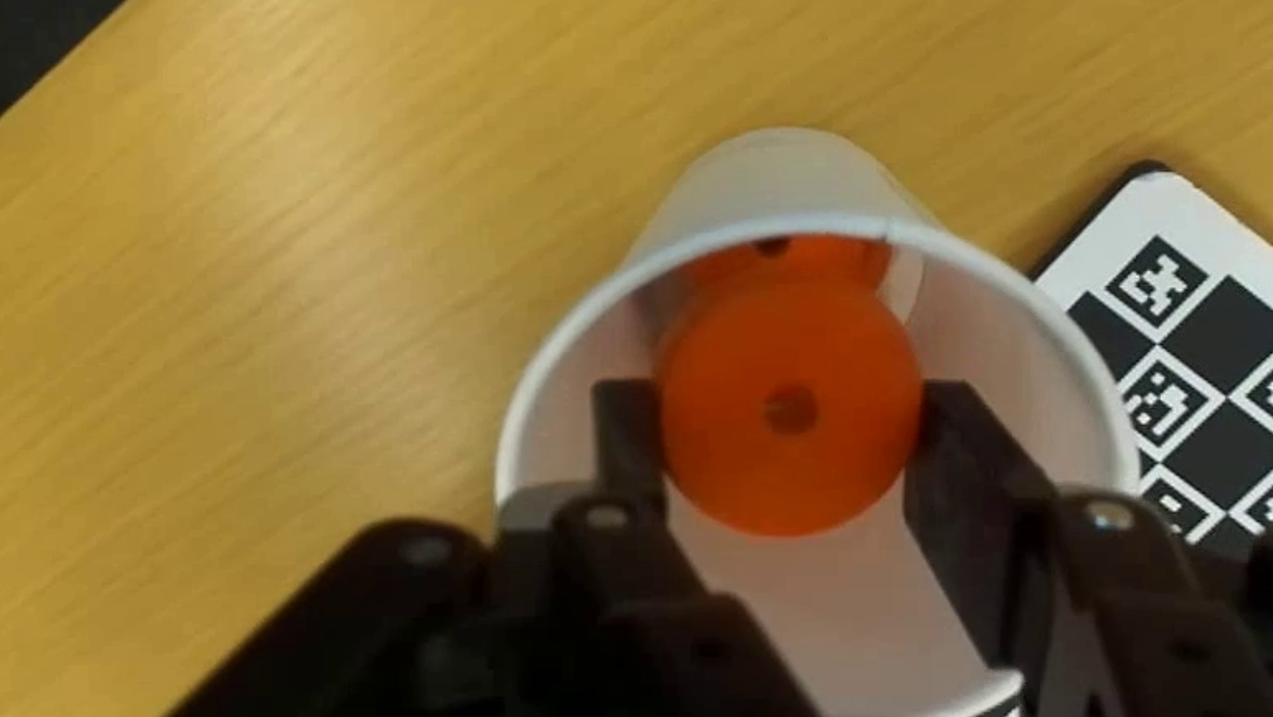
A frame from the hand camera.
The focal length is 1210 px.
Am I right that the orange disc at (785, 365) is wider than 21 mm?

Yes.

